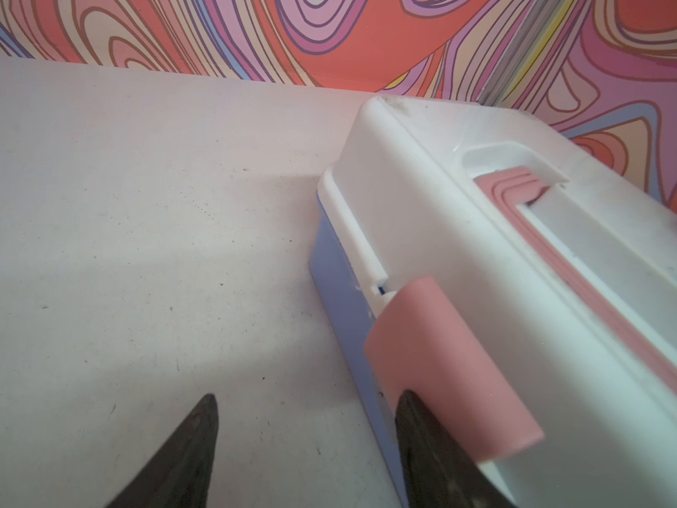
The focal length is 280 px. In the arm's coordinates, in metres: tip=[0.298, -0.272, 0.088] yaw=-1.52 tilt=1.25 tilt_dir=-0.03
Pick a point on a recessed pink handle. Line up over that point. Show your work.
Recessed pink handle: at (426, 355)
Going straight down, the gripper lands at: (270, 462)
Gap right in the image: about 0.028 m
Gap up in the image: about 0.007 m
Image right, in the arm's axes = (cos(yaw), sin(yaw)) = (cos(-1.52), sin(-1.52)) = (0.051, -0.999)
Image up, in the arm's axes = (-sin(yaw), cos(yaw)) = (0.999, 0.051)
Move = gap right * image right + gap up * image up = 0.028 * (0.051, -0.999) + 0.007 * (0.999, 0.051) = (0.008, -0.028) m
Target = tip + move = (0.298, -0.272) + (0.008, -0.028) = (0.306, -0.300) m
Distance to move = sqrt(0.008^2 + (-0.028)^2) = 0.029 m
Lined up before moving (within 0.02 m)? 0.029 >= 0.02, so no
